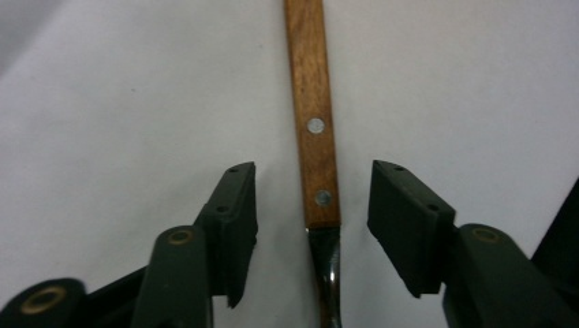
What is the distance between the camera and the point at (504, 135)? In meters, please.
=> 0.127 meters
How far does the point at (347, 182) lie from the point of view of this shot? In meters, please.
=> 0.120 meters
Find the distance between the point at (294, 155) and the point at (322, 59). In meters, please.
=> 0.039 meters
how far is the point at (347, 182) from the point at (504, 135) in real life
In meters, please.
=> 0.073 meters
